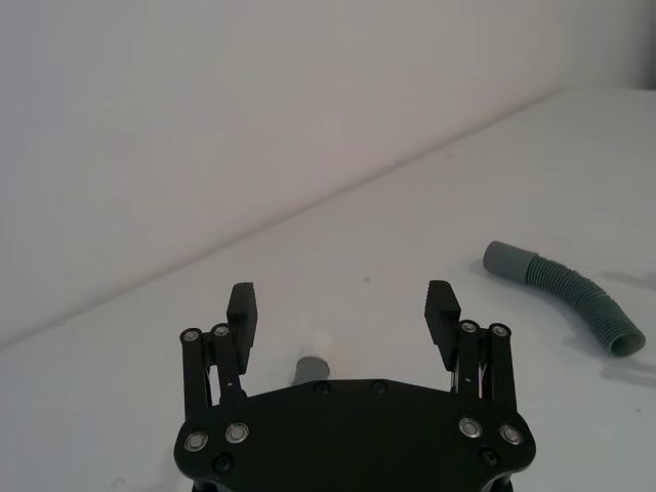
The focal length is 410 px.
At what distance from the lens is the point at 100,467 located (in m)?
0.312

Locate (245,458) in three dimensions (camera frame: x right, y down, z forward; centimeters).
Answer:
(-1.9, 5.0, 9.5)

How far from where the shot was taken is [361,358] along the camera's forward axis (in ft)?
1.132

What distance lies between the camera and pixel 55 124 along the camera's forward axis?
35.7 centimetres

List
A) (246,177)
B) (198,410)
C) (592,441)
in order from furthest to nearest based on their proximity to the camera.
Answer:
(246,177) > (592,441) > (198,410)

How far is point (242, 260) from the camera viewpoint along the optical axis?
1.606 ft

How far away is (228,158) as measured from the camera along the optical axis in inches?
18.51

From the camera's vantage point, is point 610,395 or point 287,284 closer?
point 610,395

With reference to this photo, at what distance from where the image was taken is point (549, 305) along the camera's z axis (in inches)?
13.82

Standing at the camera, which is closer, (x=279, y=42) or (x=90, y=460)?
(x=90, y=460)

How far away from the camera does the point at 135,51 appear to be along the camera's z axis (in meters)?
0.374

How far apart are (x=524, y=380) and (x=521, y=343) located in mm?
38

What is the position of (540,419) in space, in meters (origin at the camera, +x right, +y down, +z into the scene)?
(0.144, 0.116, 0.269)

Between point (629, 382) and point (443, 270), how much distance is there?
18.0 centimetres

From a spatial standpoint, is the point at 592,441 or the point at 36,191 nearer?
the point at 592,441

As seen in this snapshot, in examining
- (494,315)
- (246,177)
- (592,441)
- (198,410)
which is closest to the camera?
(198,410)

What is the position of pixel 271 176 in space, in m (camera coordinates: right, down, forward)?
(-0.071, -0.091, 0.515)

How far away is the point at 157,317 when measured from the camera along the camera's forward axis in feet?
1.440

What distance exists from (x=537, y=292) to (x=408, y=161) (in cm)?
34.0

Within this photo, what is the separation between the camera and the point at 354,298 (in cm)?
40.6

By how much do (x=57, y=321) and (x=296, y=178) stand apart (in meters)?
0.321

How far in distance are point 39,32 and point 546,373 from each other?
0.483 m

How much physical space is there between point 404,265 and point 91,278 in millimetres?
334
